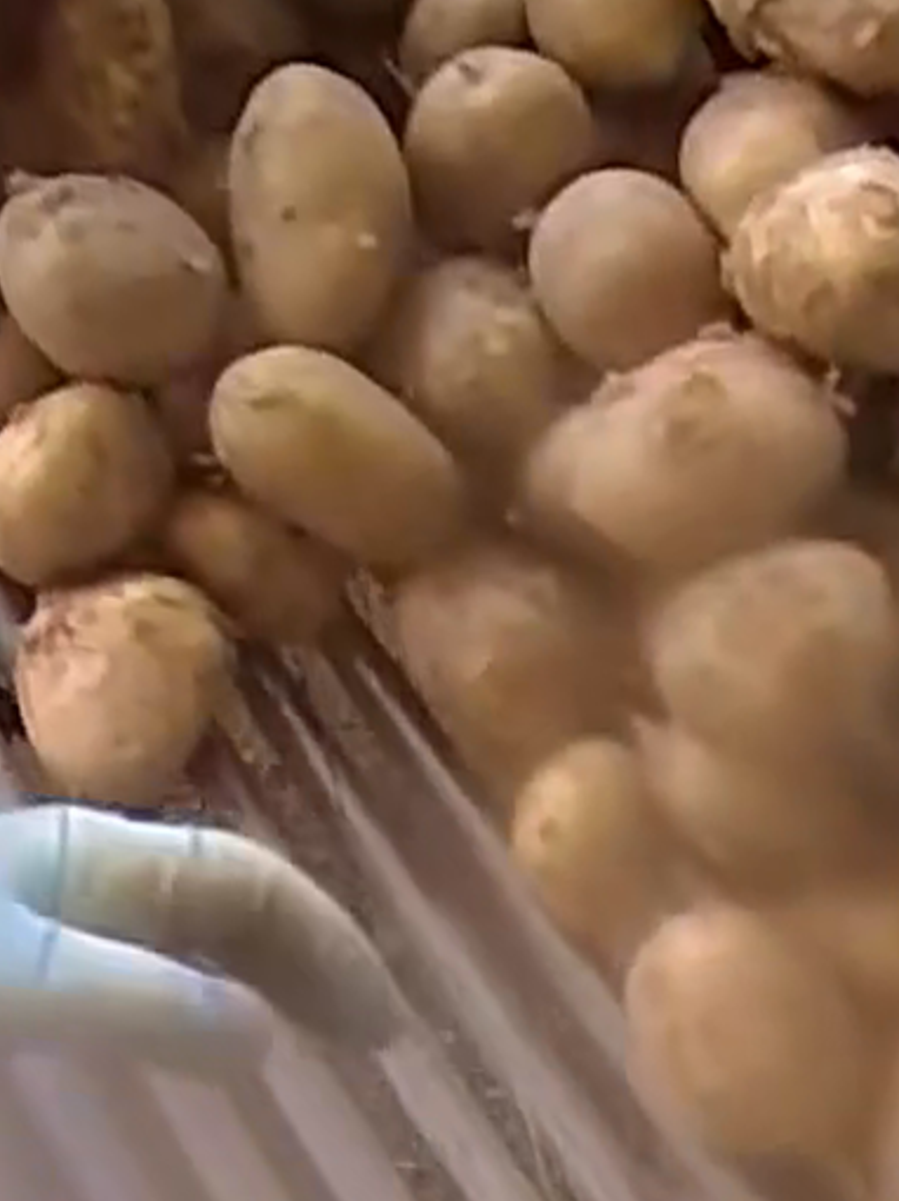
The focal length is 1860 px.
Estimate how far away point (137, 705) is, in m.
0.544
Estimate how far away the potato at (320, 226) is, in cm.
57.5
